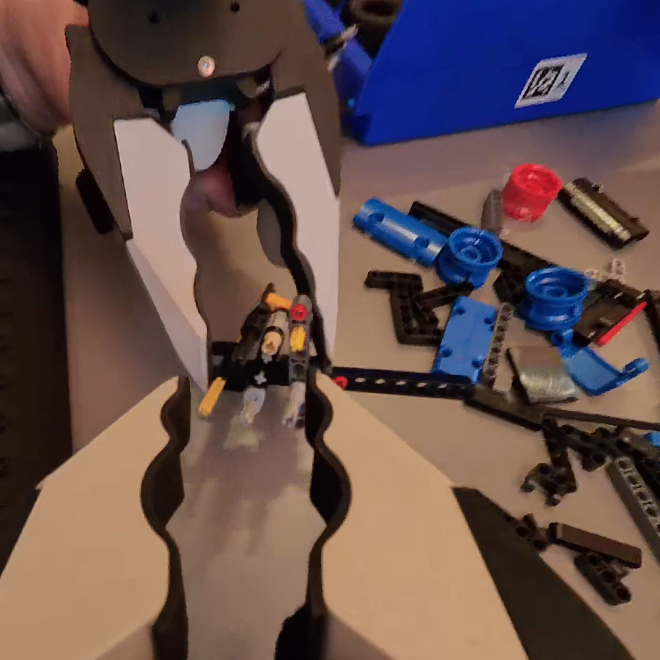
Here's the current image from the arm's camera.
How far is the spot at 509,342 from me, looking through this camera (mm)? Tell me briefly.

Measured from the camera, the spot at 509,342 is 314 mm away.

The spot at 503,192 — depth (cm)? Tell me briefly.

The distance from the camera to the spot at 503,192 is 38.7 cm.

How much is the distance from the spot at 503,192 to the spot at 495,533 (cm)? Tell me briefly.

The distance of the spot at 503,192 from the spot at 495,533 is about 33.3 cm.

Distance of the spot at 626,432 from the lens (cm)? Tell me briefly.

Measured from the camera, the spot at 626,432 is 28.3 cm away.

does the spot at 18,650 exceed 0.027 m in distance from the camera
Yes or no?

yes

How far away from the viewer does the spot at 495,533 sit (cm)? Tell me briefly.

Seen from the camera, the spot at 495,533 lies at a depth of 8.5 cm.

